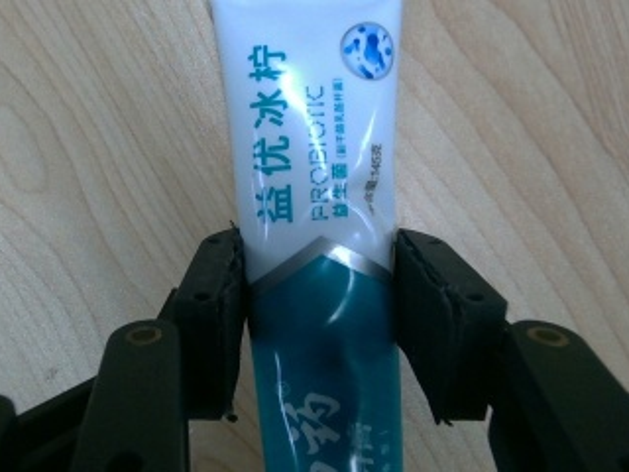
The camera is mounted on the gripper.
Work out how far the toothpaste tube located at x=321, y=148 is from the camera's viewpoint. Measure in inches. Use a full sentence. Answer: The distance between the lens and the toothpaste tube located at x=321, y=148 is 3.1 inches.
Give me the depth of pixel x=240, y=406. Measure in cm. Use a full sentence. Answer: The estimated depth of pixel x=240, y=406 from the camera is 11.2 centimetres.
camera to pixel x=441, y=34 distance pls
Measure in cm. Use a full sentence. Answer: The range from the camera to pixel x=441, y=34 is 10.7 centimetres.
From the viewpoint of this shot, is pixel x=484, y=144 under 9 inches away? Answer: Yes
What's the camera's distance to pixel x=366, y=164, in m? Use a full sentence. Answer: Pixel x=366, y=164 appears at a camera distance of 0.081 metres.
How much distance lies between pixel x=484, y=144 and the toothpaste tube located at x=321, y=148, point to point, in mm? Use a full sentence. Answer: Pixel x=484, y=144 and the toothpaste tube located at x=321, y=148 are 53 millimetres apart.
